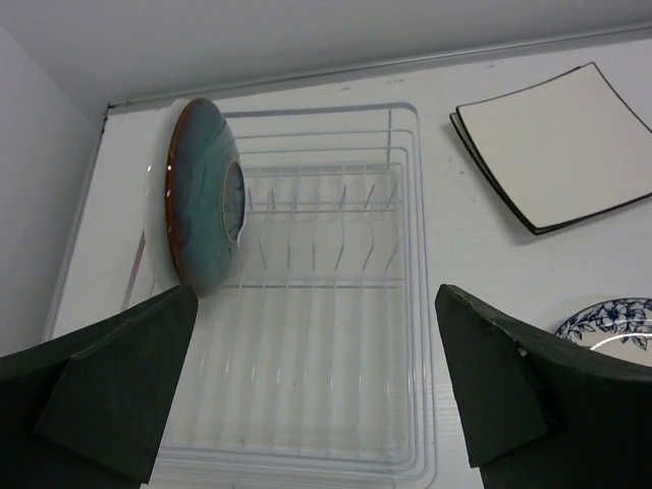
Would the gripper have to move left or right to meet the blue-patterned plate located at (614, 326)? right
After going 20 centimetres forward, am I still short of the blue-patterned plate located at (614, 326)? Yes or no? no
